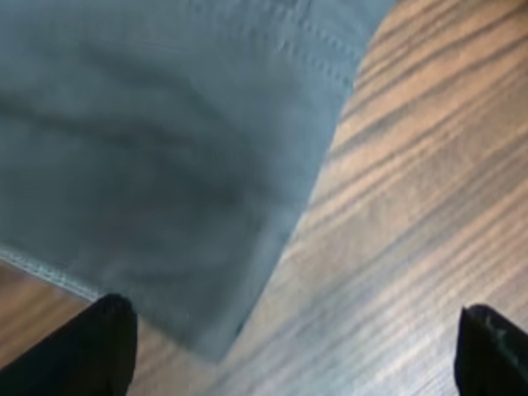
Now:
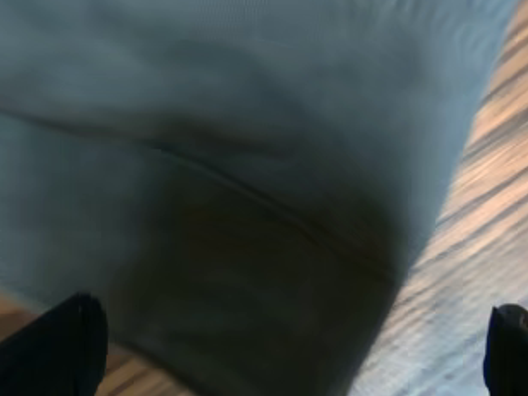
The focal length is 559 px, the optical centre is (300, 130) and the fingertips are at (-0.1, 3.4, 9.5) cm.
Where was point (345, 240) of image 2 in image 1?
[248, 212]
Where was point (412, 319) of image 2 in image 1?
[296, 273]
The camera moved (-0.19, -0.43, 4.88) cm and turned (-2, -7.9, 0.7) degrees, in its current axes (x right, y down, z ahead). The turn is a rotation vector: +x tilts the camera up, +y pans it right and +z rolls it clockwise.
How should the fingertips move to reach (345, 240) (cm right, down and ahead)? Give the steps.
Same point in image 1: (248, 212)
Lens distortion: small
Without the rotation = (248, 212) rotated by (2, 7.9, -0.7) degrees = (326, 192)
Disparity in y = 192 - 240 = -48 px
Pixels from centre = 192 - 130 = 62 px
Depth = (focal length × move down - pixels from centre × move ahead) / disparity = (559 × (-0.43) - 62 × 4.88) / (-48) = (-240.37 - 302.56) / (-48) = -542.93 / (-48) = 11.3 cm
Right of the camera = (x - centre x) × depth / focal length = (345 - 300) × 11.3 / 559 = 0.9 cm
Down from the camera = (y - centre y) × depth / focal length = (240 - 130) × 11.3 / 559 = 2.2 cm
From the fingertips = (right, down, depth) - fingertips = (0.9, 2.2, 11.3) - (-0.1, 3.4, 9.5) = (1.0, -1.2, 1.8) cm
Between the fingers? no
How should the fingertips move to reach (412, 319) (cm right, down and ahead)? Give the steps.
Same point in image 1: (296, 273)
Lens distortion: small
Without the rotation = (296, 273) rotated by (2, 7.9, -0.7) degrees = (375, 253)
Disparity in y = 253 - 319 = -66 px
Pixels from centre = 253 - 130 = 123 px
Depth = (focal length × move down - pixels from centre × move ahead) / disparity = (559 × (-0.43) - 123 × 4.88) / (-66) = (-240.37 - 600.24) / (-66) = -840.61 / (-66) = 12.7 cm
Right of the camera = (x - centre x) × depth / focal length = (412 - 300) × 12.7 / 559 = 2.5 cm
Down from the camera = (y - centre y) × depth / focal length = (319 - 130) × 12.7 / 559 = 4.3 cm
From the fingertips = (right, down, depth) - fingertips = (2.5, 4.3, 12.7) - (-0.1, 3.4, 9.5) = (2.6, 0.9, 3.2) cm
Between the fingers? no
